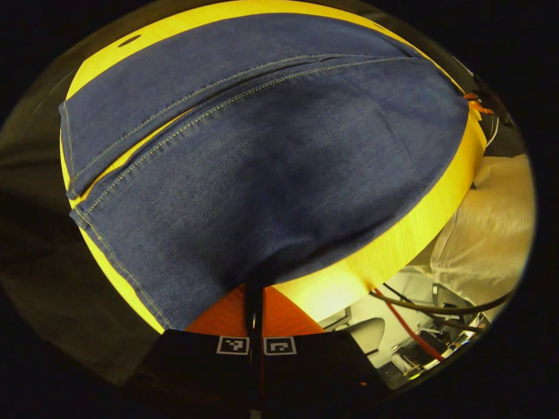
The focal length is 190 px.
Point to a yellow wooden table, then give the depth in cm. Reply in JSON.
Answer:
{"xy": [397, 244], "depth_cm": 17.9}

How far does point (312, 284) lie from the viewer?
165 mm

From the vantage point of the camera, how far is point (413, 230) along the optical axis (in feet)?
0.599

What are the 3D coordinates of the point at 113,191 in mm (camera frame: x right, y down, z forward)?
(-152, -21, 121)

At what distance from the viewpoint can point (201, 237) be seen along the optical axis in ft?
0.453

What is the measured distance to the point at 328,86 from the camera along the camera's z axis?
15.2 cm

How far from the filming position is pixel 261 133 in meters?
0.145

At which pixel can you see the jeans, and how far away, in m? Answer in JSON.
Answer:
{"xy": [257, 157], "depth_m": 0.145}

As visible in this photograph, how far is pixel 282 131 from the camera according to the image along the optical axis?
5.82 inches

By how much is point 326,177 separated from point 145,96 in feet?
0.686

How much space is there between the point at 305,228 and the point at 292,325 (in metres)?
0.090

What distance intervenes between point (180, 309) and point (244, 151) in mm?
171

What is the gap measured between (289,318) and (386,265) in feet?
0.487

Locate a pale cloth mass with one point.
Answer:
[484, 233]

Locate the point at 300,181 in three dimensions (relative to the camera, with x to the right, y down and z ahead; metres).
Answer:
(0.017, -0.027, 0.152)

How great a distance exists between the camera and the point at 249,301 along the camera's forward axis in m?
0.112

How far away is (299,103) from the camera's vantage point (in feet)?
0.489
